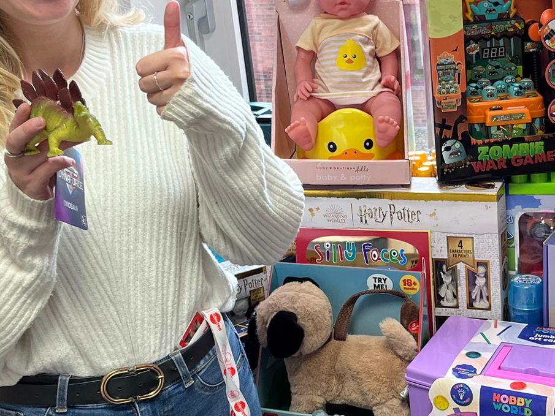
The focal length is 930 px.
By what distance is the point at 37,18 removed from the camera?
1222mm

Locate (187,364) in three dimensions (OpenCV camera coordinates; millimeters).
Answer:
(-121, 213, 1288)

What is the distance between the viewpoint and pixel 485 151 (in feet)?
5.29

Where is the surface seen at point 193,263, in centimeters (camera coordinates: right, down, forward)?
(-11, 8, 130)

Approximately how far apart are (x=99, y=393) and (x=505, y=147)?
2.66 feet

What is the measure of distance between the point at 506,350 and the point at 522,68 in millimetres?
516

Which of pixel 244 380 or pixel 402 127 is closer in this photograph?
pixel 244 380

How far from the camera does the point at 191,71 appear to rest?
1126mm

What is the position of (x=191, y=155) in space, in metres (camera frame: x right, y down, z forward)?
(-0.12, -0.07, 1.29)

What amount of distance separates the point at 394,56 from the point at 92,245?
72 centimetres

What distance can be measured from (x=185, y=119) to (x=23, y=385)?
41cm

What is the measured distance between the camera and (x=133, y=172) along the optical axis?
1262 mm

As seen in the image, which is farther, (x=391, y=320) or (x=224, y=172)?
(x=391, y=320)

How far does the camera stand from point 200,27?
215cm

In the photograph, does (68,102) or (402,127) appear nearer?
(68,102)

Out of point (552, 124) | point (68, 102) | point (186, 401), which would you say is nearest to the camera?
point (68, 102)

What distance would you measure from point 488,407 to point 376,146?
1.87 ft

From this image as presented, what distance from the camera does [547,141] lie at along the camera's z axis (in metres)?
1.60

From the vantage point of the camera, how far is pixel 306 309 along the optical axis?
1.62 metres

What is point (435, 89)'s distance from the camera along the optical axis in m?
1.62

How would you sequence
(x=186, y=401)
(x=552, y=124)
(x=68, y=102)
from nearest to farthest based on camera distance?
(x=68, y=102), (x=186, y=401), (x=552, y=124)

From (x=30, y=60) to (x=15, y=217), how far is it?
1.08 ft

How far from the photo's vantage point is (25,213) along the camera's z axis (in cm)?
108
